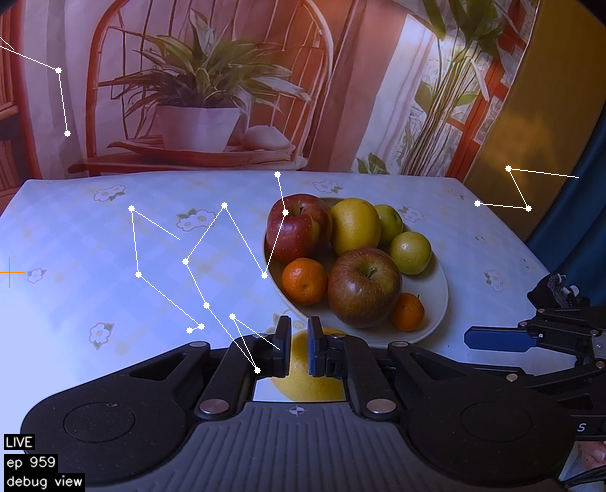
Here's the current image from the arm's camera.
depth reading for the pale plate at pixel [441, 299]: 263 mm
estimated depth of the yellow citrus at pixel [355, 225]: 264 mm
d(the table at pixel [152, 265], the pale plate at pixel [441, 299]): 289 mm
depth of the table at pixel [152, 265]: 244 mm
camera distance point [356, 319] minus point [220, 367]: 131 mm
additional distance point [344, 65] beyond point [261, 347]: 297 mm
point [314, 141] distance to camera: 518 mm
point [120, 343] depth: 184 mm
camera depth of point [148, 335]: 197 mm
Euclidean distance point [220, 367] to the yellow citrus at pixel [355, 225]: 209 mm
